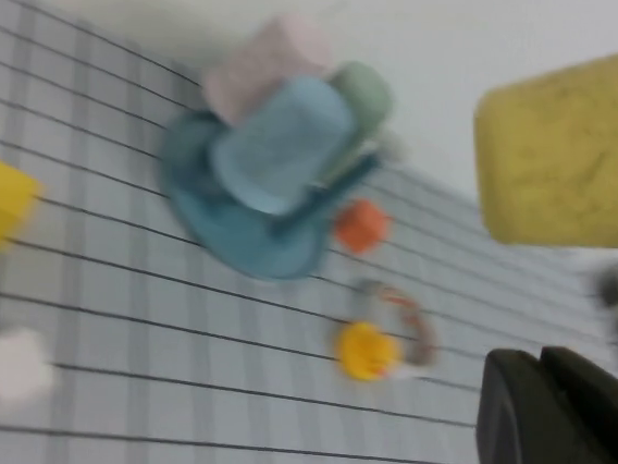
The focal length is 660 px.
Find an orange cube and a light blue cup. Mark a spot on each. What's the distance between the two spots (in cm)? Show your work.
Orange cube: pixel (362, 222), depth ≈ 59.9 cm
Light blue cup: pixel (268, 159), depth ≈ 43.9 cm
Difference in the image plane ≈ 9.1 cm
Depth difference = 59.9 - 43.9 = 16.0 cm
Distance = sqrt(difference in the image plane^2 + depth difference^2) = sqrt(9.1^2 + 16.0^2) = 18.4 cm
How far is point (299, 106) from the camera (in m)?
0.43
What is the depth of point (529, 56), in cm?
69.5
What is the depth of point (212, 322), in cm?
45.3
